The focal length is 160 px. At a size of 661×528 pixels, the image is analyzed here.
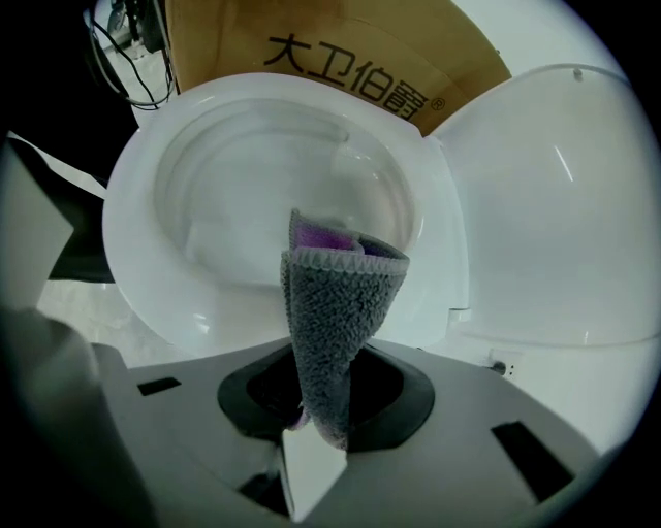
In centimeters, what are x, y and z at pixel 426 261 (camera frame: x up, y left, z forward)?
(-0.2, -13.8, 20.6)

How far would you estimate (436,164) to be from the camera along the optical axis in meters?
0.20

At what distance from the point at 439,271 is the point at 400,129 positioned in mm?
256

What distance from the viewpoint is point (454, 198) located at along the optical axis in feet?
0.66

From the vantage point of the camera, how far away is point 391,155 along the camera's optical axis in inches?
8.51

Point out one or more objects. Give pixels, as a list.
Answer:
- seat (155,217)

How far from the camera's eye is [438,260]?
20.6 cm

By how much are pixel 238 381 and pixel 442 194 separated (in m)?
0.31

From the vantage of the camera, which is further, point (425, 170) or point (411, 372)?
point (425, 170)

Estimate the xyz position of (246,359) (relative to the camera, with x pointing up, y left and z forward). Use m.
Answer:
(-0.052, 0.044, 0.067)

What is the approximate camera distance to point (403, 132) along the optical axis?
0.711 feet

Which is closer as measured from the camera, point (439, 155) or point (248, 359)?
point (248, 359)

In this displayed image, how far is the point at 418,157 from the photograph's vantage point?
0.21 meters

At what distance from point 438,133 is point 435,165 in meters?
0.07

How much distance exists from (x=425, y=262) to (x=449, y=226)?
75 mm

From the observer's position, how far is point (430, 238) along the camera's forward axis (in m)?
0.21

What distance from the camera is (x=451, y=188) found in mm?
198
